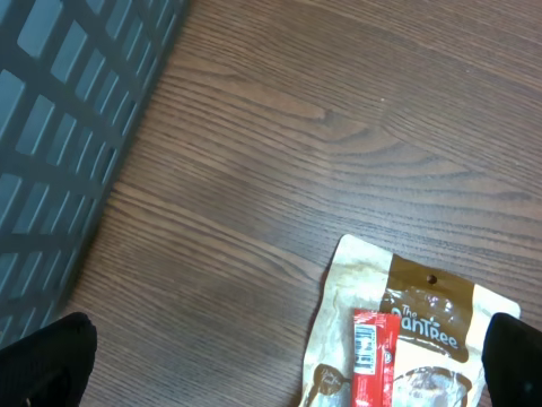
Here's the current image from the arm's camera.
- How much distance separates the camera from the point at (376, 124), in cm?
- The point at (376, 124) sits about 30.9 cm away.
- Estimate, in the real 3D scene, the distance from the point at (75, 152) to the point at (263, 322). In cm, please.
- About 18.0 cm apart.
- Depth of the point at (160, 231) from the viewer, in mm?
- The point at (160, 231) sits about 299 mm away.
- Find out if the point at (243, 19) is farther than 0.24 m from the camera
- Yes.
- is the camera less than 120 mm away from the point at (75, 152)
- No.
